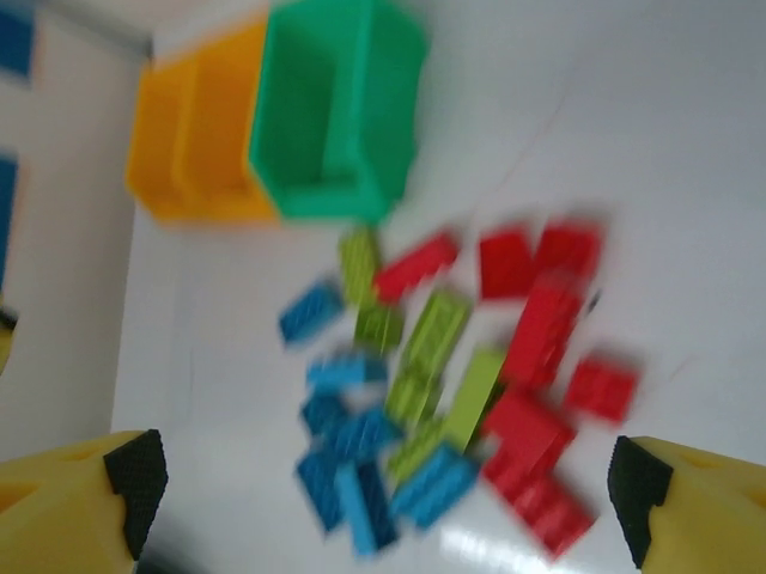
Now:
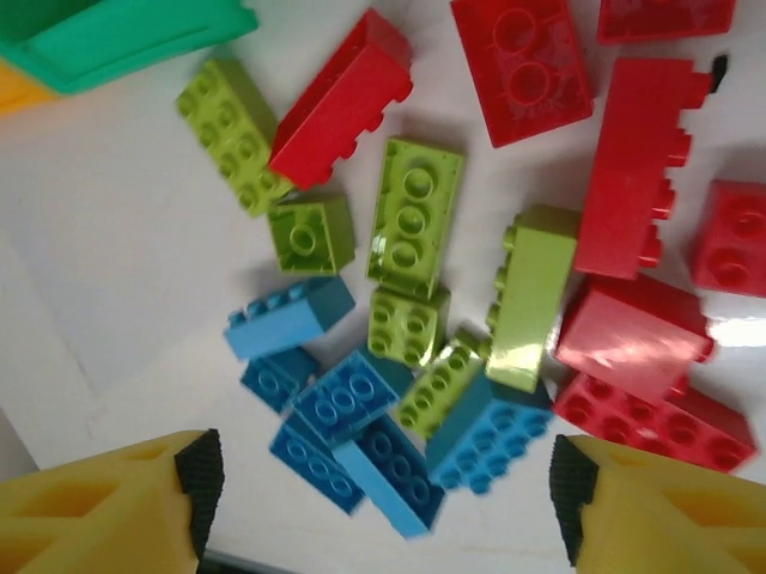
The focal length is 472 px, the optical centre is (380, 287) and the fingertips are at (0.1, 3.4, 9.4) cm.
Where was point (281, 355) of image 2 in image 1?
[332, 398]
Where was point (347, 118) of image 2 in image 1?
[417, 267]
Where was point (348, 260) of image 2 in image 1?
[392, 348]
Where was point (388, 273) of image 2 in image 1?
[411, 362]
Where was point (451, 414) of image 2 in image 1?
[418, 465]
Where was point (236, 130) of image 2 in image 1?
[360, 263]
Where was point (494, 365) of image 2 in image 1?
[448, 430]
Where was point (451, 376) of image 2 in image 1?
[426, 440]
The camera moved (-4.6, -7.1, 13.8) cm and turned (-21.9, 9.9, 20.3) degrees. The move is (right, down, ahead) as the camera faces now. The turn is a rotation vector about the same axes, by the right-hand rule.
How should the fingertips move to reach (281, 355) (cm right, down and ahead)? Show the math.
Same point in image 1: (332, 398)
Lens distortion: small
With the camera's turn undone = (332, 398) rotated by (21.9, -9.9, -20.3) degrees = (260, 243)
Shift in y = 243 − 355 = -112 px
Pixels from centre = 243 − 287 = -44 px
Depth = (focal length × move down − pixels from centre × move ahead) ÷ shift = (472 × (-7.1) − (-44) × 13.8) ÷ (-112) = (-3351.2 − (-607.2)) ÷ (-112) = -2744 ÷ (-112) = 24.5 cm
Right of the camera = (x − centre x) × depth ÷ focal length = (281 − 380) × 24.5 ÷ 472 = -5.1 cm
Down from the camera = (y − centre y) × depth ÷ focal length = (355 − 287) × 24.5 ÷ 472 = 3.5 cm
Offset = (right, down, depth) − fingertips = (-5.1, 3.5, 24.5) − (0.1, 3.4, 9.4) = (-5.2, 0.1, 15.1) cm
If I closed now, would that point be between the fingertips? no
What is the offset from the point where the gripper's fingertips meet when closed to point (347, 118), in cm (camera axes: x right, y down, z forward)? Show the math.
Same point in image 1: (417, 267)
Lens distortion: small
With the camera's turn undone = (417, 267) rotated by (21.9, -9.9, -20.3) degrees = (291, 79)
Shift in x = 291 − 347 = -56 px
Pixels from centre = 291 − 380 = -89 px
Depth = (focal length × move right − pixels from centre × move ahead) ÷ shift = (472 × (-4.6) − (-89) × 13.8) ÷ (-56) = (-2171.2 − (-1228.2)) ÷ (-56) = -943 ÷ (-56) = 16.8 cm
Right of the camera = (x − centre x) × depth ÷ focal length = (347 − 380) × 16.8 ÷ 472 = -1.2 cm
Down from the camera = (y − centre y) × depth ÷ focal length = (118 − 287) × 16.8 ÷ 472 = -6.0 cm
Offset = (right, down, depth) − fingertips = (-1.2, -6.0, 16.8) − (0.1, 3.4, 9.4) = (-1.3, -9.4, 7.4) cm
If I closed now, would that point be between the fingertips? no
